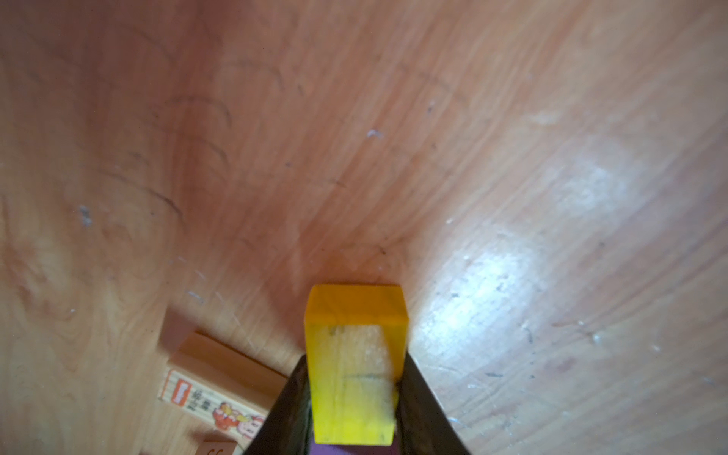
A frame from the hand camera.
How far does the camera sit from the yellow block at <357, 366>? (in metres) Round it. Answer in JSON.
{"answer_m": 0.08}

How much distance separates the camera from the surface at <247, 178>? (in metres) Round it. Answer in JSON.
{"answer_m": 0.07}

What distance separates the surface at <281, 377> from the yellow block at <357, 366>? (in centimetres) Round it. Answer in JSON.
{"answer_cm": 5}

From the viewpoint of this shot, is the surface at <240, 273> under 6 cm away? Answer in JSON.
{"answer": false}

